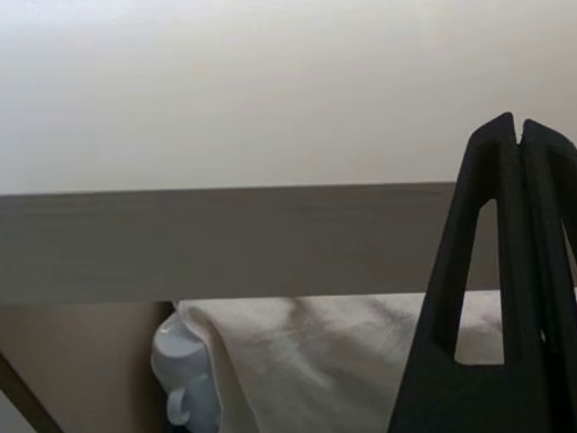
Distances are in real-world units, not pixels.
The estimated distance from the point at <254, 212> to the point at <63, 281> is 14.2 cm.
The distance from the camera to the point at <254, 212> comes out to 40.0 cm.
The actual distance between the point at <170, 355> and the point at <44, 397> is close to 14.9 cm.
